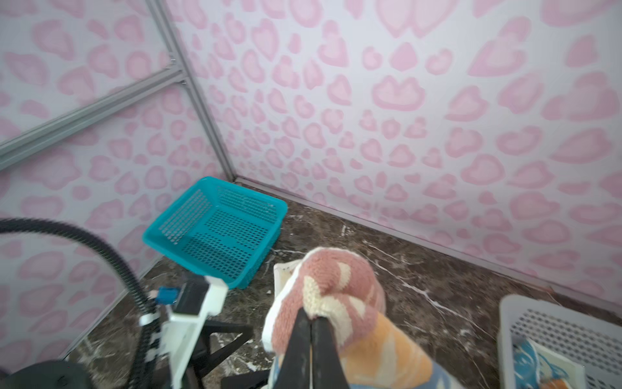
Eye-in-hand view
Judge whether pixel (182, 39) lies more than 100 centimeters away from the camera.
no
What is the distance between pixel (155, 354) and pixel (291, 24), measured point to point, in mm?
539 millimeters
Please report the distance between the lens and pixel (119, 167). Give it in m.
0.580 meters
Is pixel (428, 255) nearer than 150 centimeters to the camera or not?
yes
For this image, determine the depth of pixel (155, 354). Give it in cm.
20.6 centimeters
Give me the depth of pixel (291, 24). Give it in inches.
17.6 inches
